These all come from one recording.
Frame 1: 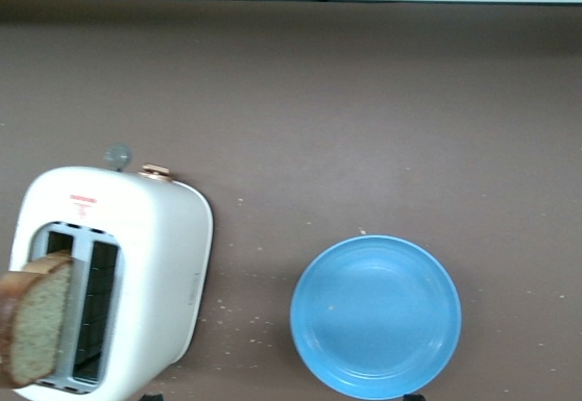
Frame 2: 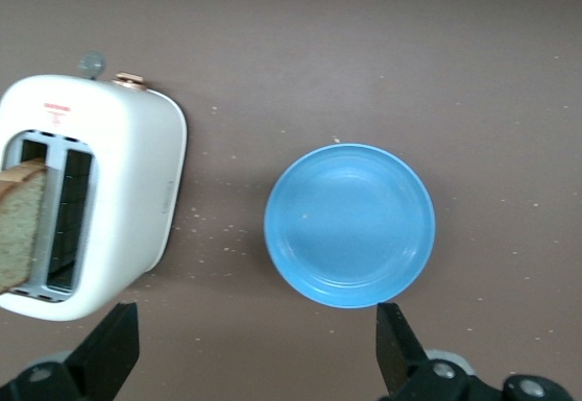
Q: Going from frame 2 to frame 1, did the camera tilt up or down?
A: up
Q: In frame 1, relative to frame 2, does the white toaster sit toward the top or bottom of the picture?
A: bottom
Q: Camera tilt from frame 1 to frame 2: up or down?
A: down
